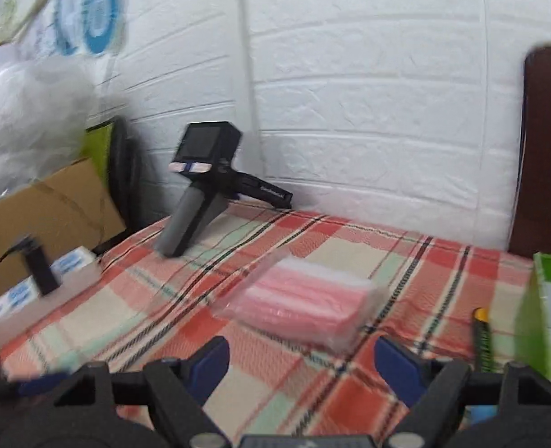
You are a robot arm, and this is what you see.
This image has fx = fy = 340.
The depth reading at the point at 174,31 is 51.6 cm.
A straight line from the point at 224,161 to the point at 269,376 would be 27.0 cm long.
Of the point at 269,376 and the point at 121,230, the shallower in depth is the point at 269,376.
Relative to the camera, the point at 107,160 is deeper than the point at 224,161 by 22.8 cm.
